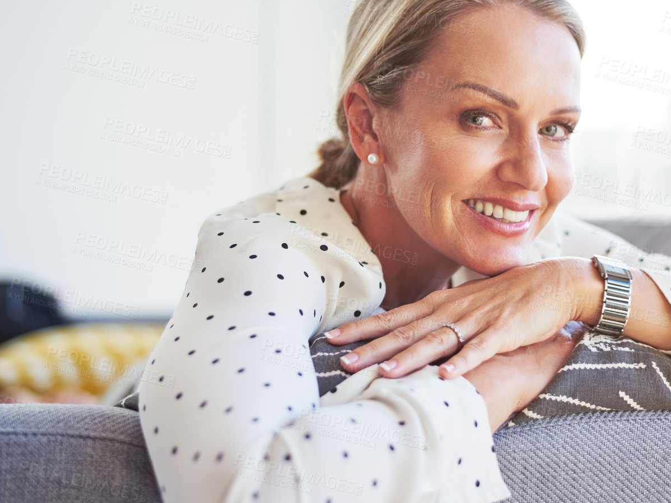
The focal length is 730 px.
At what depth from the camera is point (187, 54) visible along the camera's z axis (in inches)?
157

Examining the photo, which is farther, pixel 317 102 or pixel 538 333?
pixel 317 102

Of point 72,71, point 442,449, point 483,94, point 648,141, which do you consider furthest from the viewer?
point 72,71

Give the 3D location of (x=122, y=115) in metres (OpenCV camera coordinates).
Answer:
(-1.10, -0.71, 3.83)

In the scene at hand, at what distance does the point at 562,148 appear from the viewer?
1211 millimetres

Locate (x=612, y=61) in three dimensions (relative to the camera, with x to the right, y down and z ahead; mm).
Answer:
(1056, -728, 2766)

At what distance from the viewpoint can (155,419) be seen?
75cm

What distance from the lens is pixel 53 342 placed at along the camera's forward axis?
249 cm

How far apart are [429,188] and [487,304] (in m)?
0.25

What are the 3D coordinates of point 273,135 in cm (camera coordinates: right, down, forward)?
(-35, -67, 422)

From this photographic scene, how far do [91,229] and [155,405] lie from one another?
3.16 meters

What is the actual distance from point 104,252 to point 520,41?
3.03m

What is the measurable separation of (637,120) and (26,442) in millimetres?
2612

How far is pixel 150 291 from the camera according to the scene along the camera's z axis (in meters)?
4.00

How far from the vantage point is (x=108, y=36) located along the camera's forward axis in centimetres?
378

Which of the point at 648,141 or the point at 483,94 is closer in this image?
the point at 483,94

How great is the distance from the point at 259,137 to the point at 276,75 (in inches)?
14.4

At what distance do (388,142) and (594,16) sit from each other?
2.06m

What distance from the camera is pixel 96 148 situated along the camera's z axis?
3.74 m

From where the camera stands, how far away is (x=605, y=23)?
9.41 ft

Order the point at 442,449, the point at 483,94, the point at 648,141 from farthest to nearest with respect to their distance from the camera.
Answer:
the point at 648,141, the point at 483,94, the point at 442,449

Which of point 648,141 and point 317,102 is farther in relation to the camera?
point 317,102

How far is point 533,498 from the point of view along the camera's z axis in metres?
0.83
